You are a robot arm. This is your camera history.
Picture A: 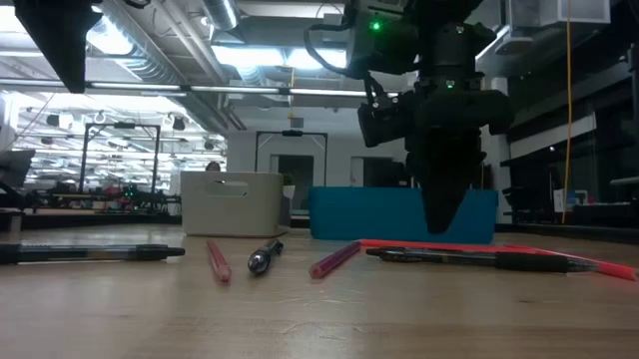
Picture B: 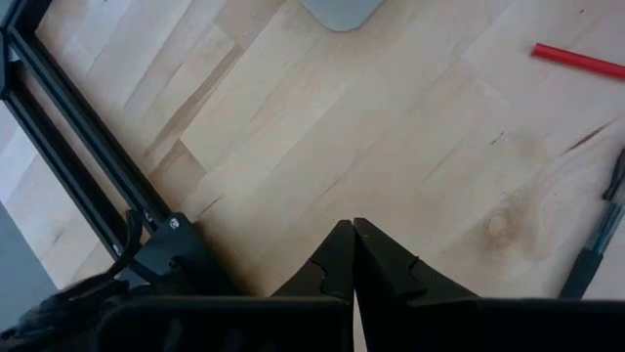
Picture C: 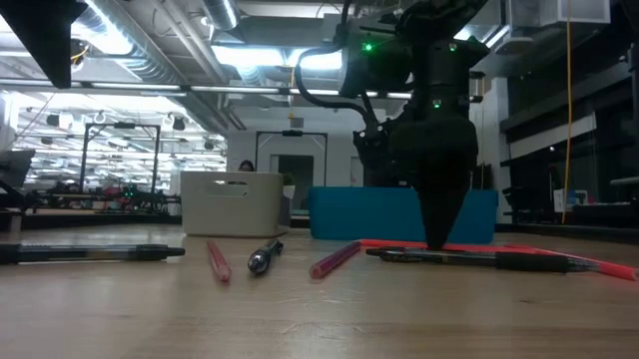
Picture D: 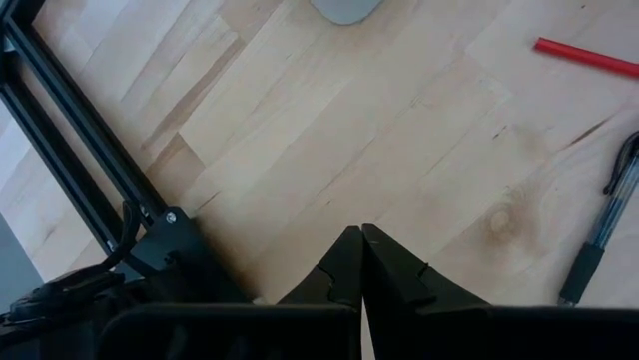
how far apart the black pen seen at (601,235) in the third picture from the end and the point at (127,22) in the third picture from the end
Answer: The distance is about 17.6 inches.
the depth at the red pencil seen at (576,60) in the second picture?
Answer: That's 7.9 inches.
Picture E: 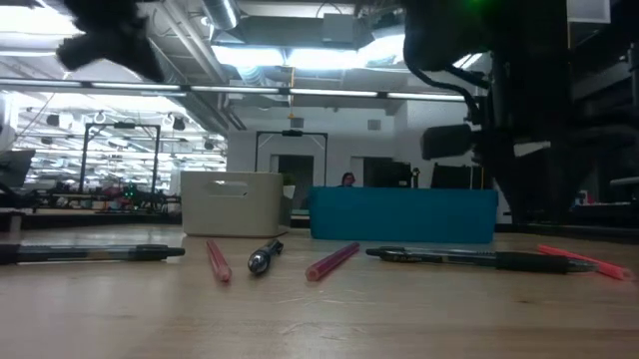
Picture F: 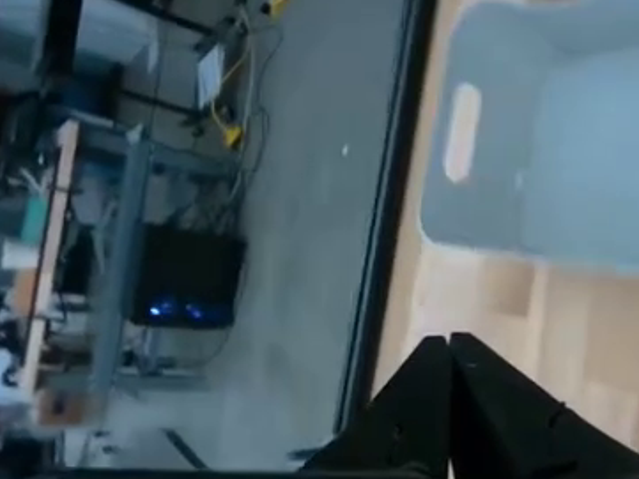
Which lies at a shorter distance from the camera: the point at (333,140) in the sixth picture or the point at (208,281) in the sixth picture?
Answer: The point at (333,140) in the sixth picture sits closer.
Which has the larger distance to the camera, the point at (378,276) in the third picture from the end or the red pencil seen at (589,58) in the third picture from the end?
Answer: Farther: the red pencil seen at (589,58) in the third picture from the end
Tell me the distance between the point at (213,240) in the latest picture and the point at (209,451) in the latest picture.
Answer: Somewhere around 41.9 inches.
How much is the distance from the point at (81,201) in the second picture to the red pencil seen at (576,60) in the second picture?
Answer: My estimate is 17.7 inches.
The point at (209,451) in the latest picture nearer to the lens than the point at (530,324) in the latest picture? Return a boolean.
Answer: False
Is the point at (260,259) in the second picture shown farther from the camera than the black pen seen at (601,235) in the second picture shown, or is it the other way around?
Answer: The farther one is the point at (260,259) in the second picture shown.
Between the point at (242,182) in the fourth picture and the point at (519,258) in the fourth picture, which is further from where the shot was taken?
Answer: The point at (242,182) in the fourth picture, it's more distant.
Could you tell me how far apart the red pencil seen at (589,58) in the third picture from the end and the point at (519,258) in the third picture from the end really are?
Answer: Close to 5.4 inches.
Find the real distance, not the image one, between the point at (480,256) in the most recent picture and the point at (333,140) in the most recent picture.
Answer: About 78.0 inches.
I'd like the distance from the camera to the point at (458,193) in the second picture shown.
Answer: I'd say 9.1 inches.
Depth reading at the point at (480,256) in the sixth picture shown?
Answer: Somewhere near 15.1 inches.
